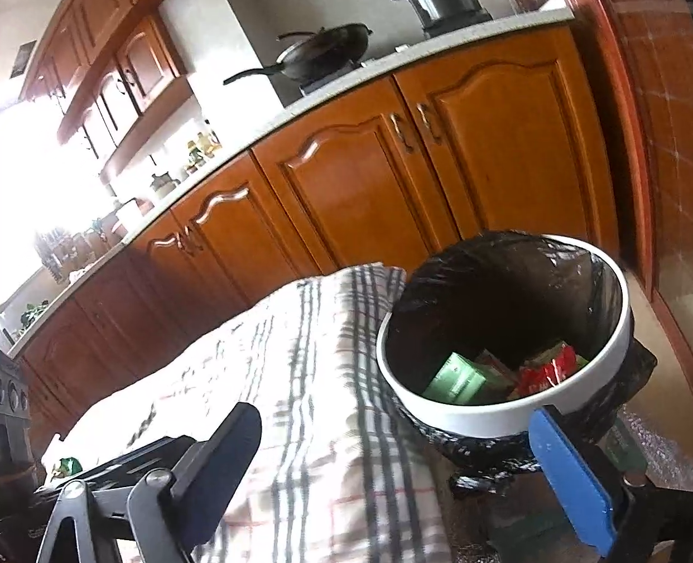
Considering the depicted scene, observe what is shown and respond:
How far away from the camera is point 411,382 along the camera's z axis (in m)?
0.267

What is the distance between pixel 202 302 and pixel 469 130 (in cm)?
122.4

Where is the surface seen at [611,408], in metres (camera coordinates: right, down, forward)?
(0.165, 0.079, 0.158)

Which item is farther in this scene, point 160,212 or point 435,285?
point 160,212

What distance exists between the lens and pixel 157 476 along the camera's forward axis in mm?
68

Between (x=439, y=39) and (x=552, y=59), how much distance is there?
26.8cm

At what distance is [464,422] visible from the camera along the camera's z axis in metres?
0.185

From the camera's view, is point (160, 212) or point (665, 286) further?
point (160, 212)

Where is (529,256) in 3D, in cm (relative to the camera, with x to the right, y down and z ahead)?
(17.7, -2.7, 30.3)

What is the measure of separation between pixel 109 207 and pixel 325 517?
2390 millimetres

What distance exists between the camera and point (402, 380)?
0.250 metres

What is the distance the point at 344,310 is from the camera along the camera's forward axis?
400mm

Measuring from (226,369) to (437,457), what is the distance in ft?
1.058

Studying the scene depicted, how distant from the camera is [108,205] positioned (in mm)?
1891

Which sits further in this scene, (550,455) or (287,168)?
(287,168)

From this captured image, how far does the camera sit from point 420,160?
831 mm

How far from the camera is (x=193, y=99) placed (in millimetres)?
1488

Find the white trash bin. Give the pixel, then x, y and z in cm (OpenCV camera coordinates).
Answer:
(503, 417), at (8.8, 7.7, 16.9)
